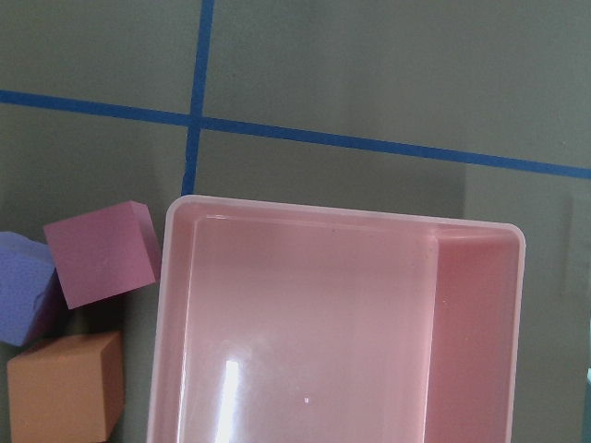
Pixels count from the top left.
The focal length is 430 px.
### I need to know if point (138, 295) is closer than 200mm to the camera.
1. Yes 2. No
2.

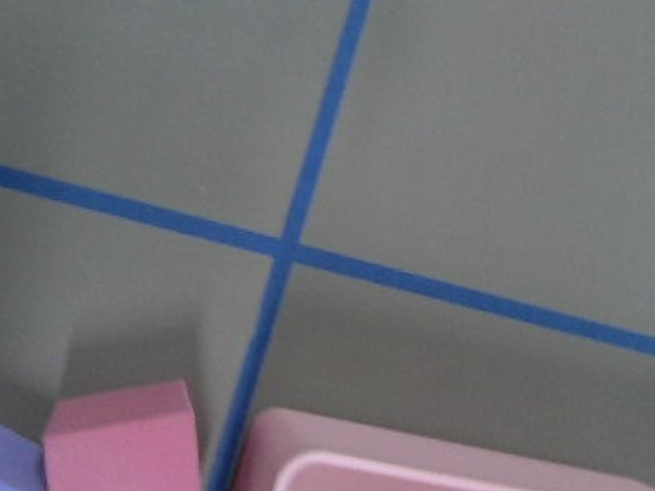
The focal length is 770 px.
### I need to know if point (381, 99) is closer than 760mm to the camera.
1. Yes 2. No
1.

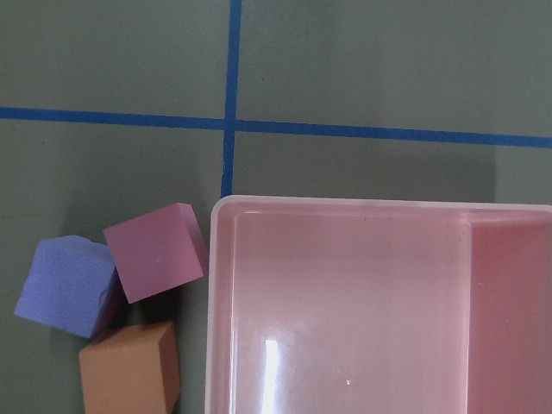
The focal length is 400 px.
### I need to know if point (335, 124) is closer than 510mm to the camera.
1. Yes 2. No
1.

